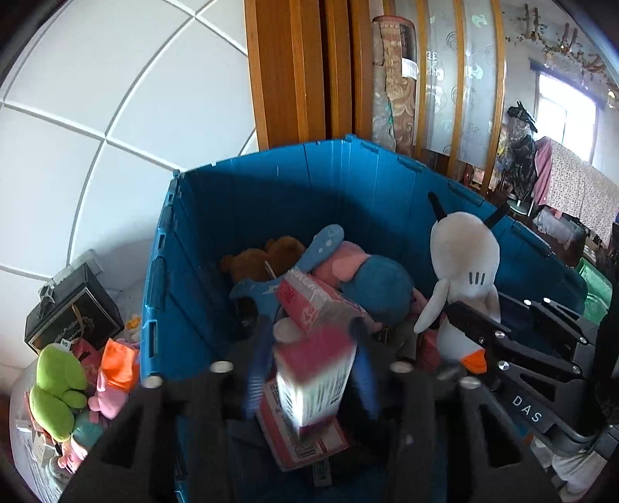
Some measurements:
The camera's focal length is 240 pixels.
Question: Is the brown plush near 267,255 more in the foreground than the rolled patterned rug near 394,77? Yes or no?
Answer: yes

Question: Is the blue-and-pink plush near 359,279 more in the foreground than the point at 306,270? Yes or no?
Answer: yes

Question: Is the point at 316,178 more in the foreground than the point at 409,262? Yes or no?
Answer: no

Question: Is the point at 282,223 more in the foreground than the orange-and-pink toy near 115,364? Yes or no?
Answer: no

Question: Is the point at 345,431 more in the foreground than the point at 407,425? Yes or no?
Answer: no

Question: Checking: how far is the point at 260,355 from my camera right now (inches)?
Answer: 3.6

Question: What's the length of the vector from the brown plush near 267,255 to the rolled patterned rug near 394,77 (inches)?
Answer: 37.2

